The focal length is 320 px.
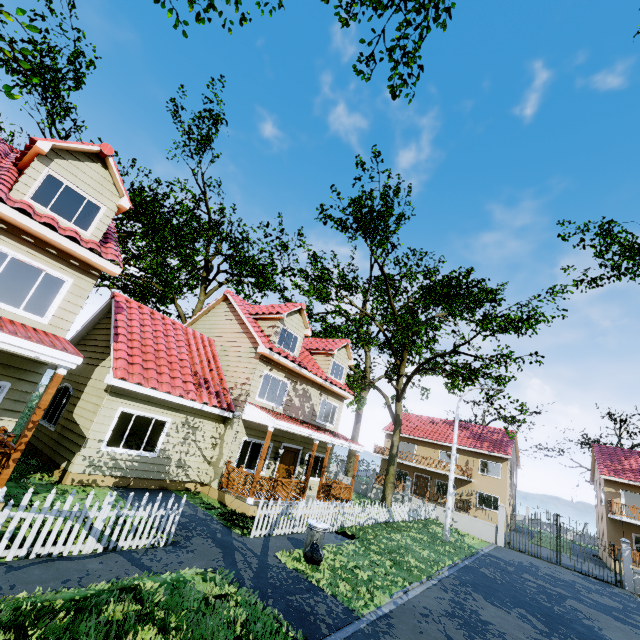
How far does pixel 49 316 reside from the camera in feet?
28.2

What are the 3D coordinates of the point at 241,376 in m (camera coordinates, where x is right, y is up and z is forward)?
(-3.63, -2.61, 14.80)

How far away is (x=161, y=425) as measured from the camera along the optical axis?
39.2ft

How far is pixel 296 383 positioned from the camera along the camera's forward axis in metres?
16.8

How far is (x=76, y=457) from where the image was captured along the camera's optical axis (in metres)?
9.84

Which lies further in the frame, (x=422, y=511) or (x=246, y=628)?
(x=422, y=511)

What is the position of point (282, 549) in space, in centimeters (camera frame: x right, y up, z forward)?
(-111, -677, 945)

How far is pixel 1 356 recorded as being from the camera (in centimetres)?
784

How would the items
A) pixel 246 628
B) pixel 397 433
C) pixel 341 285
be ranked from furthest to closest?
1. pixel 341 285
2. pixel 397 433
3. pixel 246 628

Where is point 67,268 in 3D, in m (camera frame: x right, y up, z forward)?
(-7.05, 1.44, 8.93)

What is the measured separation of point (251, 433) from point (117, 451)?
17.0ft

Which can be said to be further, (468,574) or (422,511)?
(422,511)

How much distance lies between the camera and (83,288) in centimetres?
923

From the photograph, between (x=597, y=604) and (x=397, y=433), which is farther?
(x=397, y=433)

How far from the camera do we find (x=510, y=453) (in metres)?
31.6

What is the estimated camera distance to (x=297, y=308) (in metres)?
16.5

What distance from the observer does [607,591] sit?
16234 millimetres

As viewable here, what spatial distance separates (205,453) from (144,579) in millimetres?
7572

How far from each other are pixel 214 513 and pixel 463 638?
7.75m

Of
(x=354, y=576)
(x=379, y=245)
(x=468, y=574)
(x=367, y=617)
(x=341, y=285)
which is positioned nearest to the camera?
(x=367, y=617)

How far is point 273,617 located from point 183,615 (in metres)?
1.82

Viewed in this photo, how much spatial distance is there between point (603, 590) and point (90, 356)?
26.7m

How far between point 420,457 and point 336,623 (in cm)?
3291
